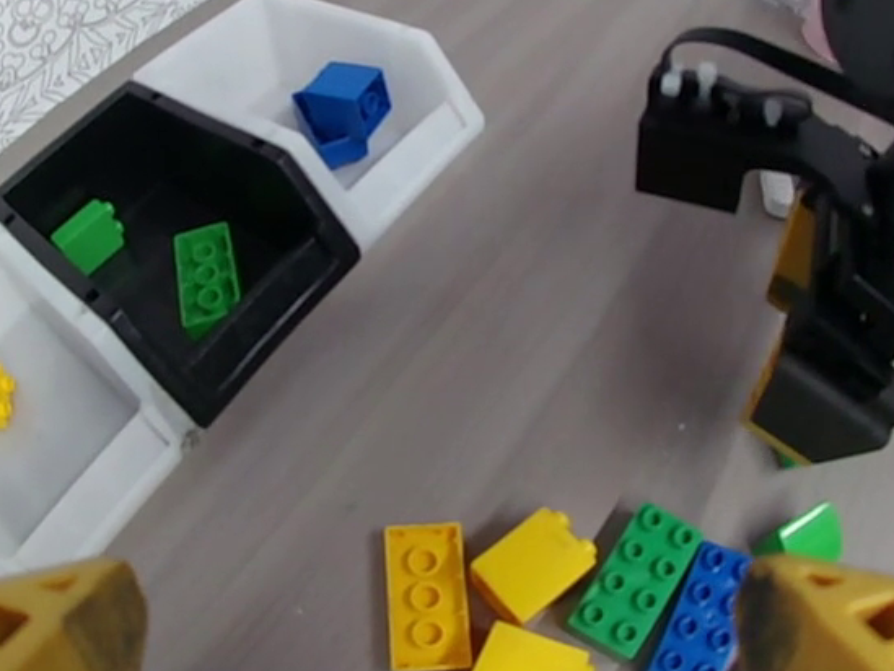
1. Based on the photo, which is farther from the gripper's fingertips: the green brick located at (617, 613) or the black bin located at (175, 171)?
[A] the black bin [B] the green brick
[A] the black bin
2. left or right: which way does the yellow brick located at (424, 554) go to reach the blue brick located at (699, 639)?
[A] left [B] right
[B] right
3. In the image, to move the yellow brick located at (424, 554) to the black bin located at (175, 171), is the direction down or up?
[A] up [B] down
[A] up
